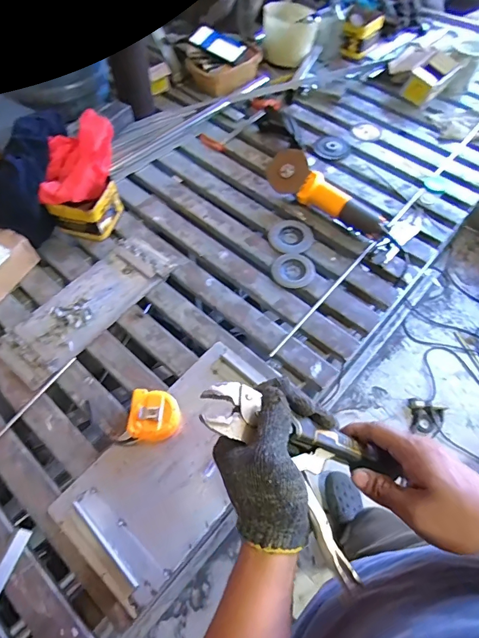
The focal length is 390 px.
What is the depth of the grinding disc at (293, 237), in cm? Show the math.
Endpoints: (267, 237), (314, 237)
Physical size ≈ 10.3 cm
Apparent size = 314 − 267 = 47 px
Distance from the camera = focal length × physical size ÷ apparent size = 390 × 10.3 ÷ 47 = 85.5 cm
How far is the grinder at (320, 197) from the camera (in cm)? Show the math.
Endpoints: (274, 155), (376, 239)
Physical size ≈ 29.5 cm
Apparent size = √((376 − 274)² + (239 − 155)²) = 132 px
Distance from the camera = focal length × physical size ÷ apparent size = 390 × 29.5 ÷ 132 = 87.2 cm
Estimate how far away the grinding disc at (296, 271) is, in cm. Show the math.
Endpoints: (270, 271), (315, 271)
Physical size ≈ 9.5 cm
Apparent size = 315 − 270 = 45 px
Distance from the camera = focal length × physical size ÷ apparent size = 390 × 9.5 ÷ 45 = 82.3 cm
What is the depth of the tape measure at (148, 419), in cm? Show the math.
Endpoints: (115, 440), (175, 399)
Physical size ≈ 12.1 cm
Apparent size = √((175 − 115)² + (440 − 399)²) = 73 px
Distance from the camera = focal length × physical size ÷ apparent size = 390 × 12.1 ÷ 73 = 64.6 cm
